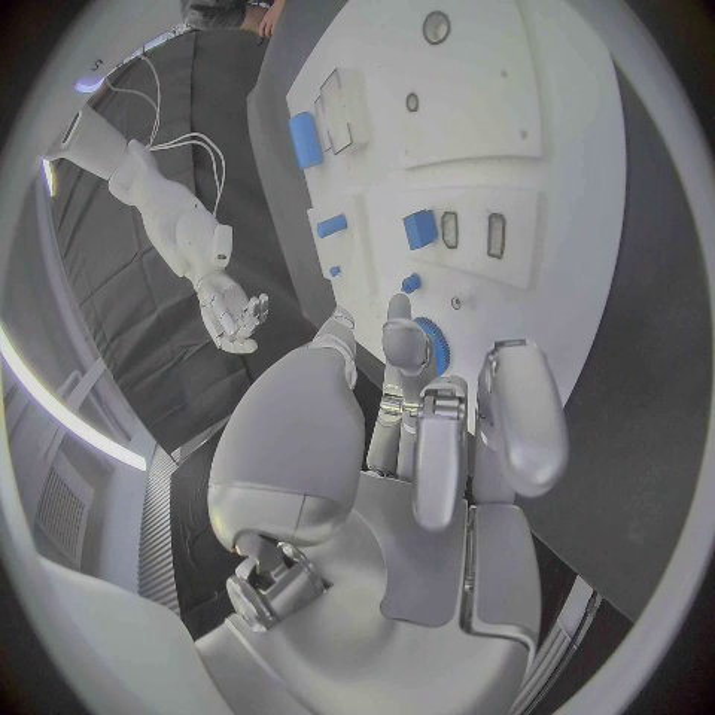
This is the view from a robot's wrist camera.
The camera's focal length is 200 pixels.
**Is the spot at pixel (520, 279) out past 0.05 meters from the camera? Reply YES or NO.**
YES

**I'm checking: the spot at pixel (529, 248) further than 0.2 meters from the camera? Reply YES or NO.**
NO

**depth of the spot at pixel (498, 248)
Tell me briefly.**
About 0.109 meters.

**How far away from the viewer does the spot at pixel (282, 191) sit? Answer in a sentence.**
The camera is 0.423 meters from the spot at pixel (282, 191).

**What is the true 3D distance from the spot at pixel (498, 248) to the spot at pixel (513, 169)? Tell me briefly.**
Approximately 0.043 meters.

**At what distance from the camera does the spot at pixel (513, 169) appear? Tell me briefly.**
Roughly 0.081 meters from the viewpoint.

